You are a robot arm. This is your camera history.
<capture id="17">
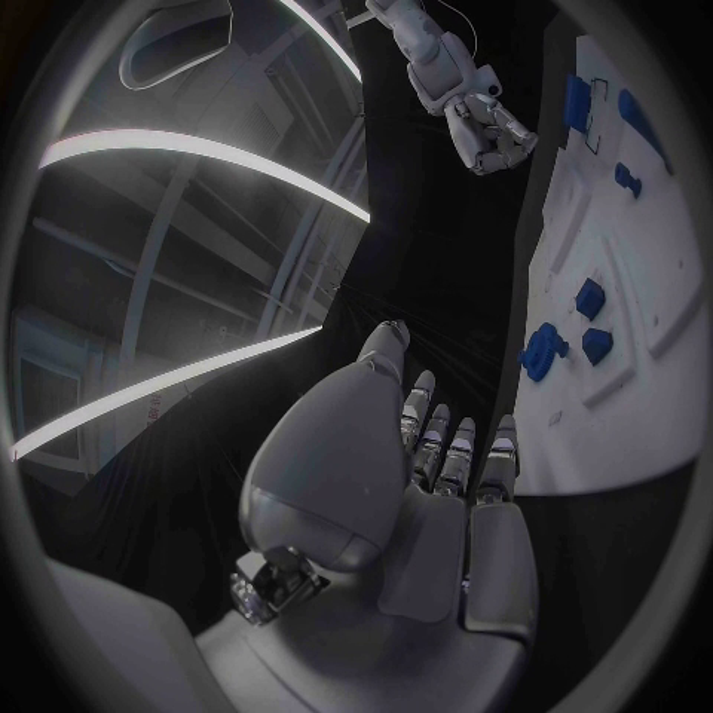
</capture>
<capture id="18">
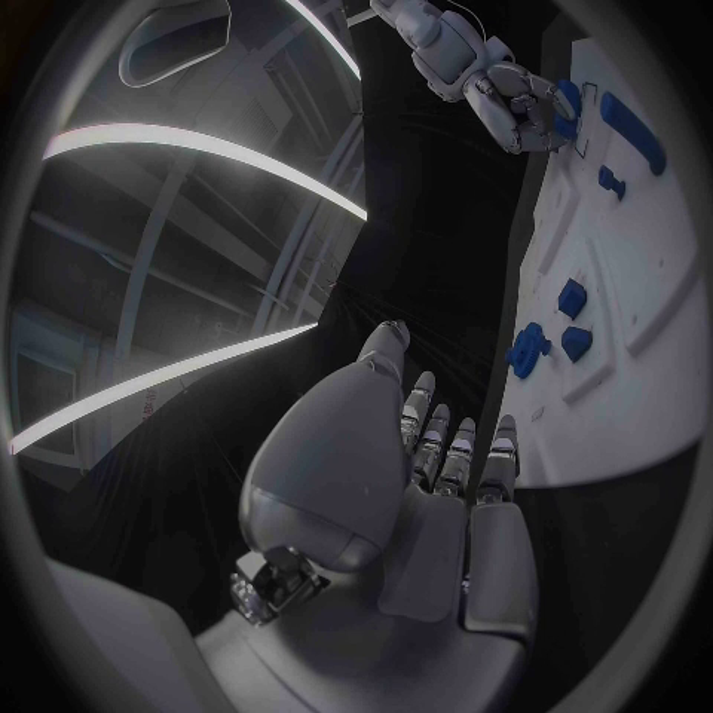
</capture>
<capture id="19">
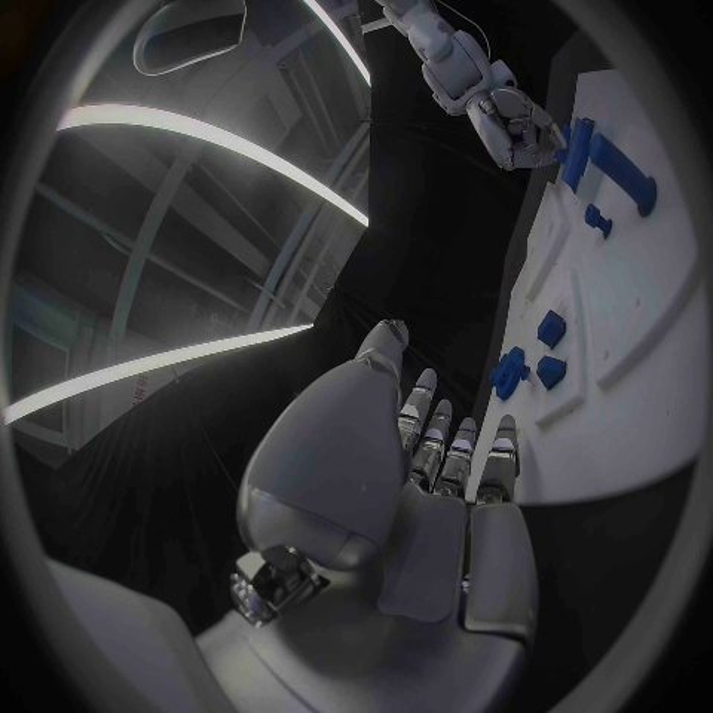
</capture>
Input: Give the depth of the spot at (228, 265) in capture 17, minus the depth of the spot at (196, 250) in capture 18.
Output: 31 centimeters.
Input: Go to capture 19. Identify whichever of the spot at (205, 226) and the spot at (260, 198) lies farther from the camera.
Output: The spot at (260, 198).
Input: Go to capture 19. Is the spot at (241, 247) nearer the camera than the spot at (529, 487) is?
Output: No.
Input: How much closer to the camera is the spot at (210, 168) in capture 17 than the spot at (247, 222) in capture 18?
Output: 57 centimeters.
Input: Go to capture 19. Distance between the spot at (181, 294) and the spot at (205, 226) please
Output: 69 centimeters.
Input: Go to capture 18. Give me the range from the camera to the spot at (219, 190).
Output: 164 centimeters.
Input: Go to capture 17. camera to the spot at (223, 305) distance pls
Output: 211 centimeters.
